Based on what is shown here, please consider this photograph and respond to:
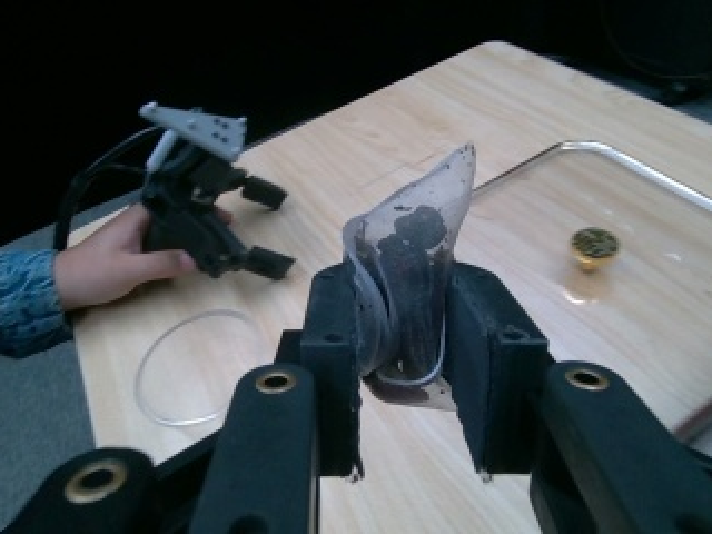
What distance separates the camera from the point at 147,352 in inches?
15.33

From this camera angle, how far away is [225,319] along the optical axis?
0.399 m

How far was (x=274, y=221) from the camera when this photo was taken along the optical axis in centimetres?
47.5

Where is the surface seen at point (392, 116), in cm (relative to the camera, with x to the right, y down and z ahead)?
(4.3, -17.7, 56.8)

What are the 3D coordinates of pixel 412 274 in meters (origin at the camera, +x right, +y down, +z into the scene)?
(0.012, 0.002, 0.100)

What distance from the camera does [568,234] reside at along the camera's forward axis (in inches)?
15.69

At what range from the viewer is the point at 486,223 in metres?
0.423

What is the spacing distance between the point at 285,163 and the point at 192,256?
7.98 inches

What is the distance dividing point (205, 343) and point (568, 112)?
436mm

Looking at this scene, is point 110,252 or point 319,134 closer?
point 110,252

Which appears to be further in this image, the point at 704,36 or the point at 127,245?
the point at 704,36

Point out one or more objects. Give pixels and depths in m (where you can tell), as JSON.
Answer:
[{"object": "glass tray", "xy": [668, 185]}, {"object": "cup", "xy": [194, 368], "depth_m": 0.370}, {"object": "packet", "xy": [412, 239], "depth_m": 0.101}]

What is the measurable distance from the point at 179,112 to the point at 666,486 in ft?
1.163

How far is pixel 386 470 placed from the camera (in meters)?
0.295

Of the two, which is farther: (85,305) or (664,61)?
(664,61)

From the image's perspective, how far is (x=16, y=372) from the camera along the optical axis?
124.6cm

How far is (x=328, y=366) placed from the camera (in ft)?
0.243

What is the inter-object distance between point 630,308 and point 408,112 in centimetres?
33.8
